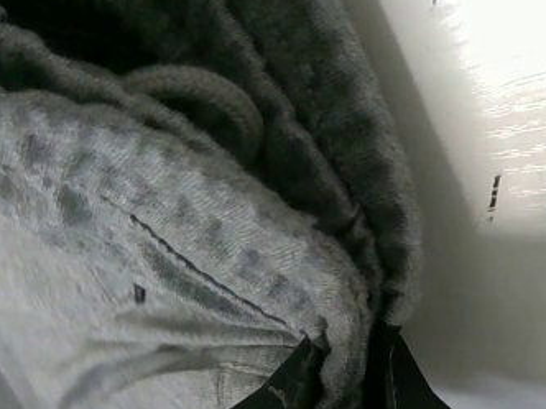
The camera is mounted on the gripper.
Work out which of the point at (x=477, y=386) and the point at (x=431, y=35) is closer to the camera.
The point at (x=431, y=35)
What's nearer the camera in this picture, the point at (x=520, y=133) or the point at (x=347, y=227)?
The point at (x=520, y=133)
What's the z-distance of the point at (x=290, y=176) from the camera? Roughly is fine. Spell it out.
One hundred thirty-two millimetres
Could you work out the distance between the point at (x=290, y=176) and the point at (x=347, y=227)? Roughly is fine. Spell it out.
Sixteen millimetres
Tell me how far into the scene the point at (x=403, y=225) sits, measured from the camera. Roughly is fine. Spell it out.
One hundred twenty-one millimetres
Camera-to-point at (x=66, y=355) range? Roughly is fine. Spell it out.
Two hundred forty-five millimetres
